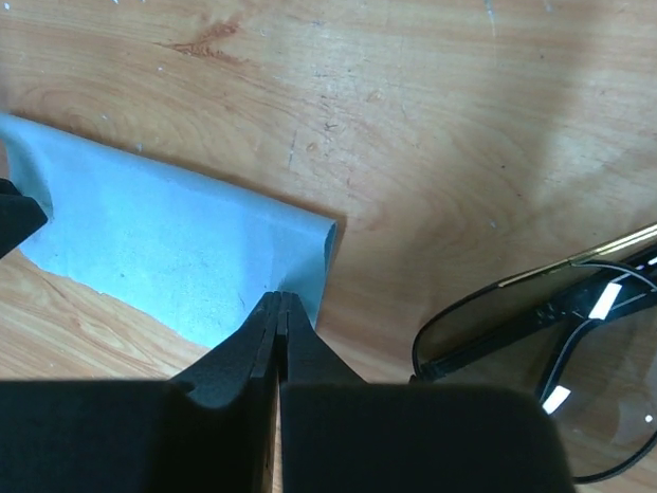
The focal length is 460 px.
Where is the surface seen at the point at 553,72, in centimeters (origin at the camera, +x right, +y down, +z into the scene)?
(5.0, -3.8, 10.3)

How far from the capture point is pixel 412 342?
14.1cm

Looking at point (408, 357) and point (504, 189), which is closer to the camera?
point (504, 189)

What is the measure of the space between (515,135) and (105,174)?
133 millimetres

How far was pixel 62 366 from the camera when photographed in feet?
0.715

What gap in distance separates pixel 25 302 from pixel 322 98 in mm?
181

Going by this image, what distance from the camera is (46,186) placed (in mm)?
171

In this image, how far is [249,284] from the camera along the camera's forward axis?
15.4cm

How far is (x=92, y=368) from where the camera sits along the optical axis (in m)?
0.209

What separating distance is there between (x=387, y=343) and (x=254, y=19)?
102 millimetres

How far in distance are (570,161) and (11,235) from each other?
0.183 metres

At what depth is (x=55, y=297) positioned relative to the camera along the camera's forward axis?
0.200 meters

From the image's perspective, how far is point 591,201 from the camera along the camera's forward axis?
0.359 ft

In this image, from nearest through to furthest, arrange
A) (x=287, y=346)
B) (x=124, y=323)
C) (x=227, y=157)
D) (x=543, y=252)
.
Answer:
(x=287, y=346)
(x=543, y=252)
(x=227, y=157)
(x=124, y=323)

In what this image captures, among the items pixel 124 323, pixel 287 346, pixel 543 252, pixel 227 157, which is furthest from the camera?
pixel 124 323

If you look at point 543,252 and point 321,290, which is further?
point 321,290

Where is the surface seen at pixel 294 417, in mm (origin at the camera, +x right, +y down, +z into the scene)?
(-2, 12, 32)

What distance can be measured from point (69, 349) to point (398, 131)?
18.7 cm

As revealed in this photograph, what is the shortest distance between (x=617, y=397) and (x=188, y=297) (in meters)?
0.137

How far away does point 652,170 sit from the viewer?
0.339 feet

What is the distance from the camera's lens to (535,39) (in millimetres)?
102

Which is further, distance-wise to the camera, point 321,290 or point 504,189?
point 321,290

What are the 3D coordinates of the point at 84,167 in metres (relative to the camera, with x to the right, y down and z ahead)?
(-0.089, -0.029, 0.159)
